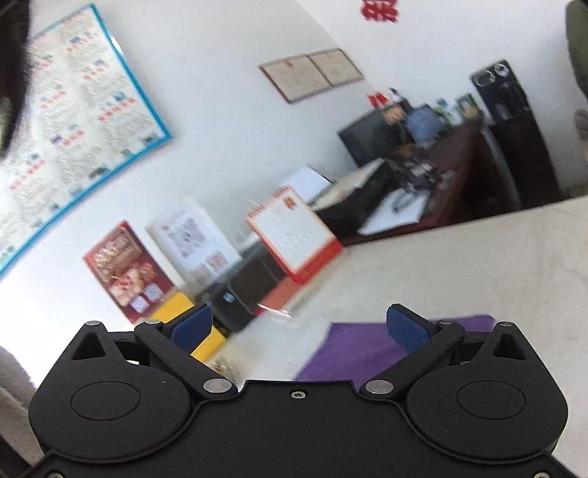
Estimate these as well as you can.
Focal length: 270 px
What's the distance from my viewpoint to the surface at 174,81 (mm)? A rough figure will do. 1142
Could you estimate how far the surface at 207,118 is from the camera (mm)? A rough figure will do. 1217
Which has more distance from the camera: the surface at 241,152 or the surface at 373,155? surface at 373,155
